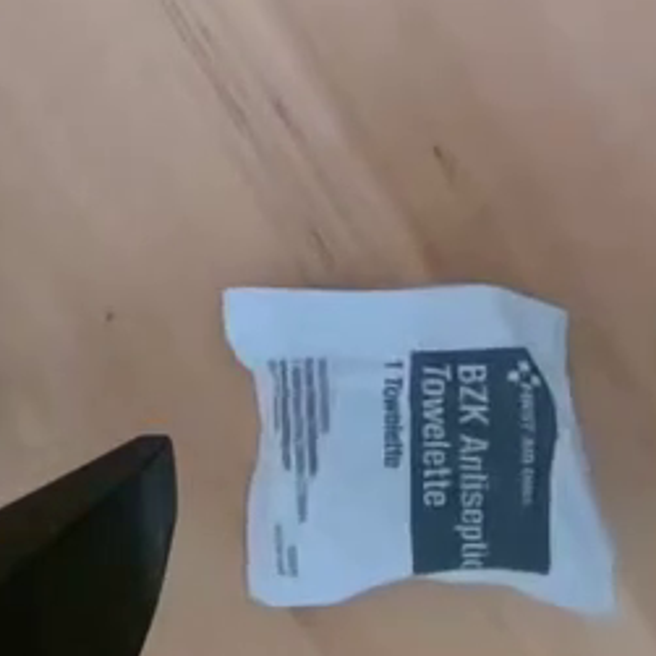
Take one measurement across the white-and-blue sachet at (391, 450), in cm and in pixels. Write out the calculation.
True size ~ 4.9 cm
Edges: (258, 452), (580, 448)
Apparent size = sqrt((580 - 258)**2 + (452 - 448)**2) = 322 px
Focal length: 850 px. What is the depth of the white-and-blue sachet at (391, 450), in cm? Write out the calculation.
Depth = focal length * true size / apparent size = 850 * 4.9 / 322 = 12.9 cm
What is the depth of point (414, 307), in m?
0.124
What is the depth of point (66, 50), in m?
0.123
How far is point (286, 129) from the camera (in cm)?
12.5
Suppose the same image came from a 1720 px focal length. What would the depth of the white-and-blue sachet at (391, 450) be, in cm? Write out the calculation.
Depth = focal length * true size / apparent size = 1720 * 4.9 / 322 = 26.2 cm
